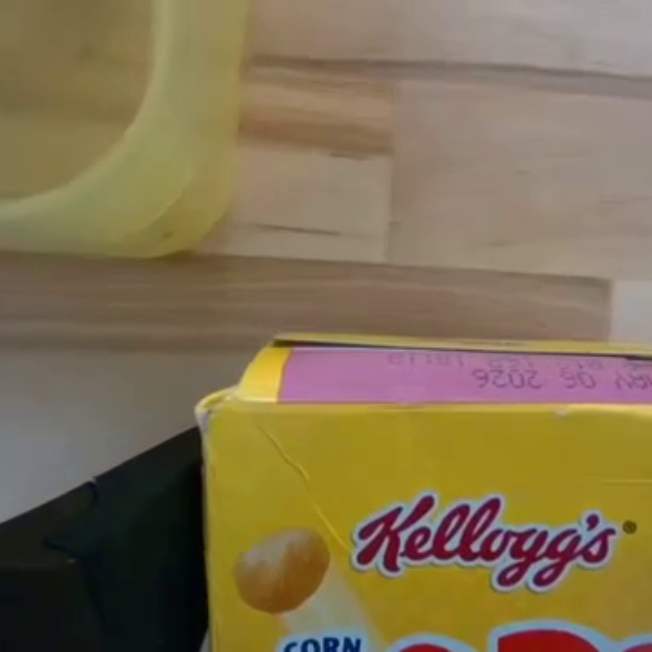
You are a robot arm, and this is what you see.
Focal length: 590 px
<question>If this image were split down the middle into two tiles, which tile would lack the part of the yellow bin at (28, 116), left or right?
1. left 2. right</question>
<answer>2. right</answer>
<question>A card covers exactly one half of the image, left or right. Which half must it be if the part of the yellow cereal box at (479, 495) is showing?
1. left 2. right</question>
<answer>1. left</answer>
